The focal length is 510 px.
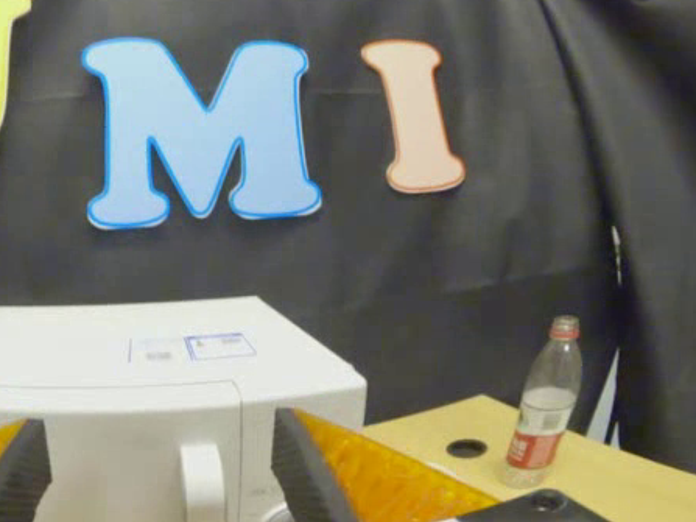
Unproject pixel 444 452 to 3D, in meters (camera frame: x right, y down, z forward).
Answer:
(0.155, 0.294, 0.639)

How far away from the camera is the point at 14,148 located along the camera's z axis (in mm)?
562

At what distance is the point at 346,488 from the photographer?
112 millimetres

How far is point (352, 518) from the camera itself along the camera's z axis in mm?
97

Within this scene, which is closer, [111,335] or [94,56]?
[111,335]

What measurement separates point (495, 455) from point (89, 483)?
1.775ft

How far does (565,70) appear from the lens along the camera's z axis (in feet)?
3.345

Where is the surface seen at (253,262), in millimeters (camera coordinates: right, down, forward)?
(-139, 3, 724)

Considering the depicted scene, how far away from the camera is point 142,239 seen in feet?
2.157

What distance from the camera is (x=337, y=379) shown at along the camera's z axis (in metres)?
0.298

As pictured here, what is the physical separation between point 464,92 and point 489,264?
36.5 cm

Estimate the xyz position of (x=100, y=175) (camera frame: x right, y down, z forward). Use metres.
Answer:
(-0.345, -0.136, 0.627)

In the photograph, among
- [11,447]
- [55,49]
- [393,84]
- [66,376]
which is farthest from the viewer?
[393,84]

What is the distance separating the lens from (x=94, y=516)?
0.240 m

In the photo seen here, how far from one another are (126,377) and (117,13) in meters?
0.667

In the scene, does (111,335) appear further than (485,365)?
No

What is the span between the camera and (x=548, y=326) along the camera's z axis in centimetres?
96.7

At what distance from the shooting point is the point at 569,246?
0.993m

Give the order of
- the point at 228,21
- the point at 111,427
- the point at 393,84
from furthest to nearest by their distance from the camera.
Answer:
1. the point at 393,84
2. the point at 228,21
3. the point at 111,427

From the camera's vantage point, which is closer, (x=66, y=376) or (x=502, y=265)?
(x=66, y=376)

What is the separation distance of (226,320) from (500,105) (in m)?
0.773

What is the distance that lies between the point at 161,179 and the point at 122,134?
9.6cm

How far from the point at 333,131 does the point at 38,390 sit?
0.657 meters
